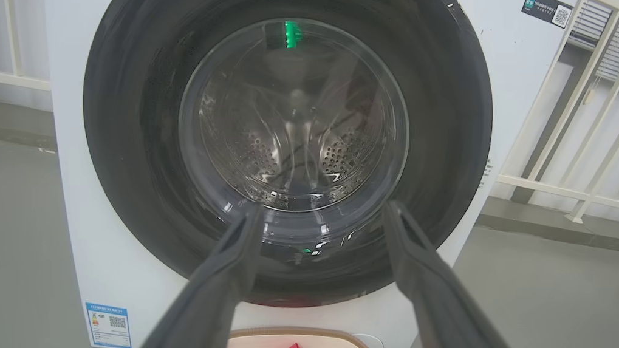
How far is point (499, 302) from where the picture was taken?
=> 90.5 centimeters
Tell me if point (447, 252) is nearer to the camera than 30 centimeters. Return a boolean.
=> false
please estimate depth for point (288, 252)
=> 44.3 centimeters
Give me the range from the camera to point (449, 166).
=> 37.4 centimeters
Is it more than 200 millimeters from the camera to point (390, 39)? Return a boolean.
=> true
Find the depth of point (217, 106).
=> 40.9 centimeters
